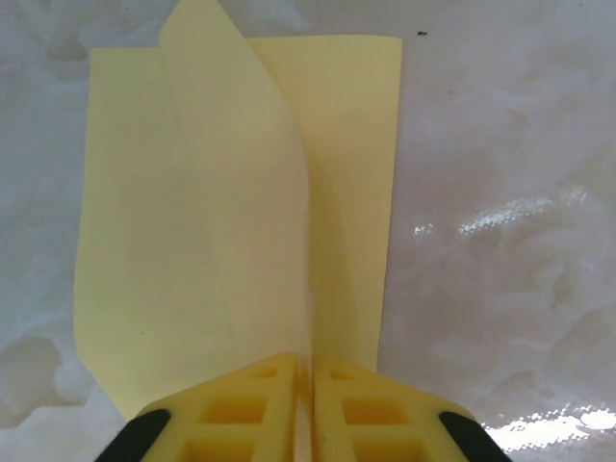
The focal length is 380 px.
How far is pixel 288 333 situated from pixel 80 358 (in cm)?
6.9

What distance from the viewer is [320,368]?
8.1 centimetres

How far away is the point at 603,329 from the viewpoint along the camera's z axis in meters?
0.098

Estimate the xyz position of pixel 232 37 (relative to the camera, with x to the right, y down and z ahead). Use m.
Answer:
(-0.020, -0.058, 0.110)

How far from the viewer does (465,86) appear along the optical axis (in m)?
0.101

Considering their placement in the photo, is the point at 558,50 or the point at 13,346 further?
the point at 13,346

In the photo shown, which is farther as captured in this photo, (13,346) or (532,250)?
(13,346)

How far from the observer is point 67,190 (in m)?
0.120

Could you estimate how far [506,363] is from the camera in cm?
10.1

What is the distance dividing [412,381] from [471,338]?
0.066 feet

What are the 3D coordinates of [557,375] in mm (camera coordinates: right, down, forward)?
(68, 38, 100)

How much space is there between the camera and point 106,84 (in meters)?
0.116

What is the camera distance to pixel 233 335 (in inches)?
4.45

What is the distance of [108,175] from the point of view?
0.385 ft

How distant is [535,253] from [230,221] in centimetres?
8.4

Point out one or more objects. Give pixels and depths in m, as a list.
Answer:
- table (500, 143): 0.100 m
- paper (145, 241): 0.116 m

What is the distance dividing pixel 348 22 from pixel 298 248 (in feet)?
0.213
